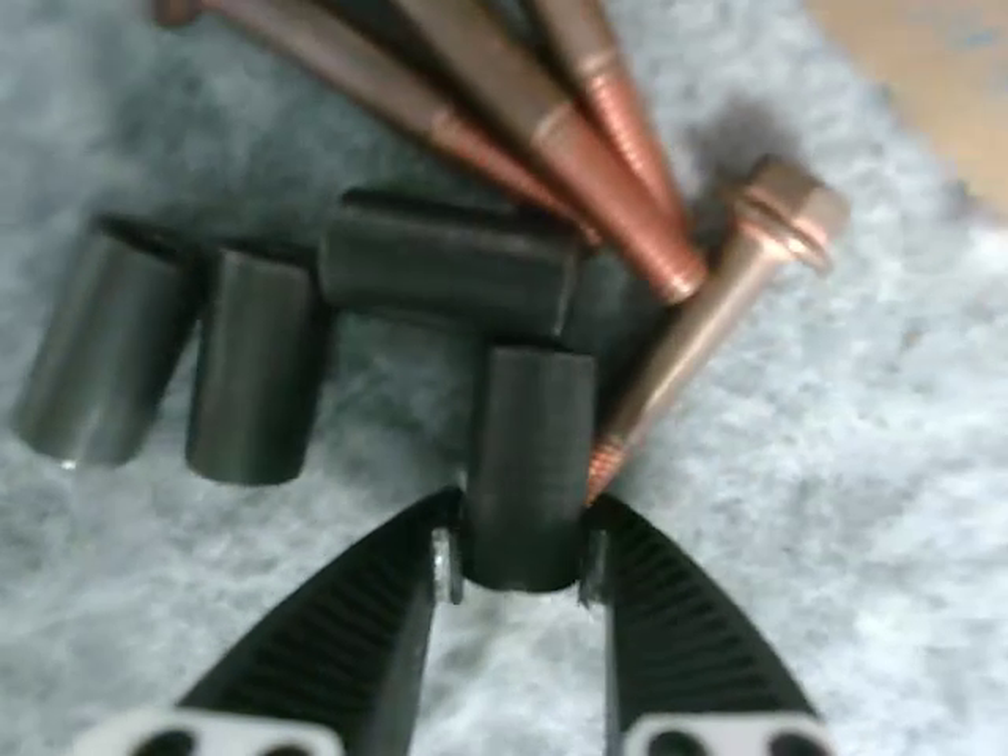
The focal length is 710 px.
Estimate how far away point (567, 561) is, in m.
0.100
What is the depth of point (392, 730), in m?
0.089
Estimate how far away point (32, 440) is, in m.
0.102
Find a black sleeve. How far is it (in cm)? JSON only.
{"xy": [528, 448], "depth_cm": 9.6}
